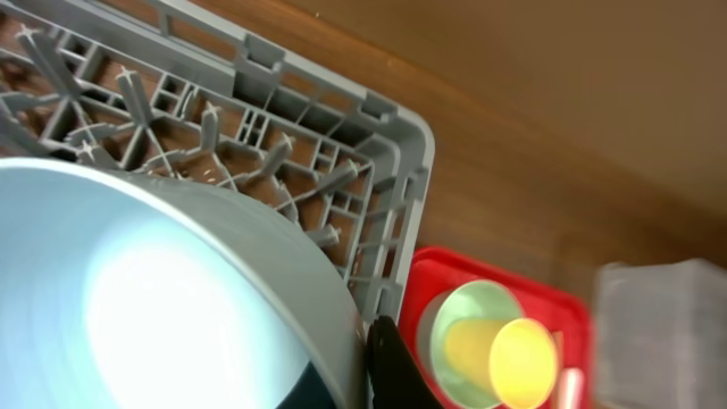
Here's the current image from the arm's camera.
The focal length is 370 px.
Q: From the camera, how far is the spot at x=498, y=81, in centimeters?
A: 44.3
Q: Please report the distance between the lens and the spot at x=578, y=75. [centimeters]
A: 40.3
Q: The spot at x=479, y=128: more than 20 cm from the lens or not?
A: Yes
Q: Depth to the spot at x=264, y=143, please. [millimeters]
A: 340
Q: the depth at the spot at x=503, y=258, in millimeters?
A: 446
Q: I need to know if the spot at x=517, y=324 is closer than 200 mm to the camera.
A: No
